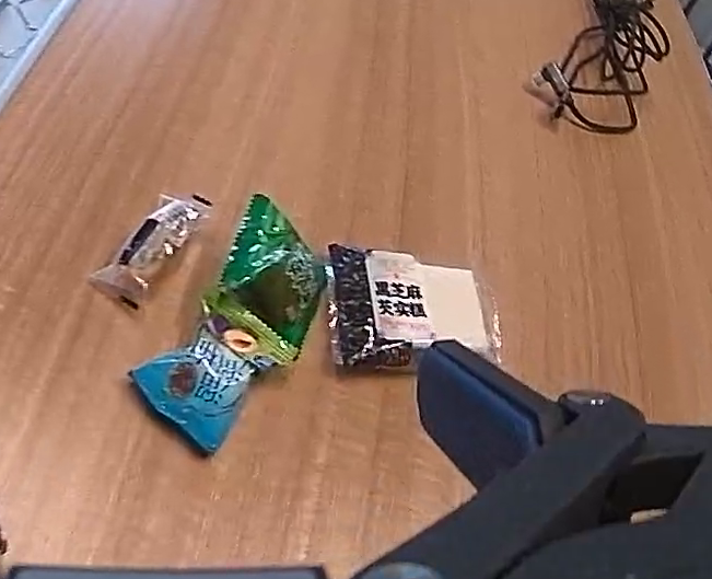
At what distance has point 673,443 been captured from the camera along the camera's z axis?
0.097 metres

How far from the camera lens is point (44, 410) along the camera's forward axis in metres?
0.314

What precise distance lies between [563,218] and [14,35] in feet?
1.179

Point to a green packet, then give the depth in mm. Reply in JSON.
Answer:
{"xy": [268, 275], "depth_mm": 354}

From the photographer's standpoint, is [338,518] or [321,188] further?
[321,188]

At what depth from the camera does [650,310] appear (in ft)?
1.624

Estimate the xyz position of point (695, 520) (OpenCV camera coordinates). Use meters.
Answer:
(0.035, 0.024, 0.075)

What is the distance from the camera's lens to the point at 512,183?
1.692 feet

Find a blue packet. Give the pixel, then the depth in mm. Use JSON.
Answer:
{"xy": [196, 386], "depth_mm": 333}

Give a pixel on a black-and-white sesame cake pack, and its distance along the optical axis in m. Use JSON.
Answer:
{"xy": [404, 309], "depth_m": 0.394}

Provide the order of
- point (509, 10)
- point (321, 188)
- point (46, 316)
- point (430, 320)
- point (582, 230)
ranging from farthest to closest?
point (509, 10) → point (582, 230) → point (321, 188) → point (430, 320) → point (46, 316)

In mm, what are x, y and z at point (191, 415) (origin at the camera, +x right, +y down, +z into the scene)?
(-66, 52, 330)

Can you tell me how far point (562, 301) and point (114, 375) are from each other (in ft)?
0.854

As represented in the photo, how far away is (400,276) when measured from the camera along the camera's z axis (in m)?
0.405

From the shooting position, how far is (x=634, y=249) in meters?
0.525

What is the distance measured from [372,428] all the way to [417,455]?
0.081ft

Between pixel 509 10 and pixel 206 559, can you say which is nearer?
pixel 206 559

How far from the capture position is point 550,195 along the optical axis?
52.3 cm

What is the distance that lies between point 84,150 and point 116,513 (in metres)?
0.196

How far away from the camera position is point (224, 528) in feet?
1.039
